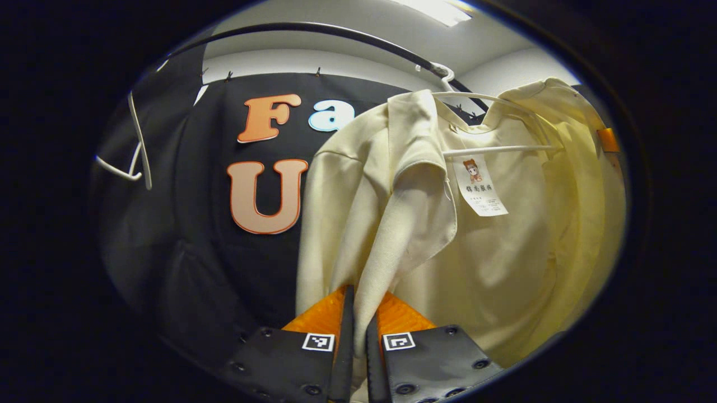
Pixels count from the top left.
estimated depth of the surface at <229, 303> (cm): 49.9
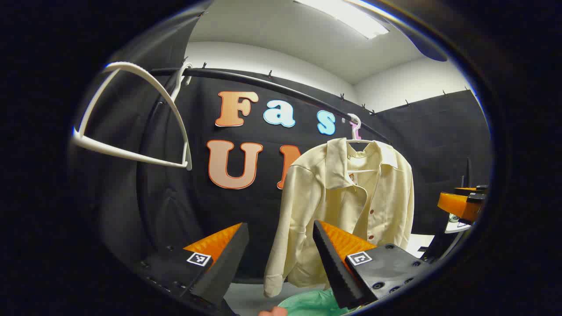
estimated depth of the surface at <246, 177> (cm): 77.4
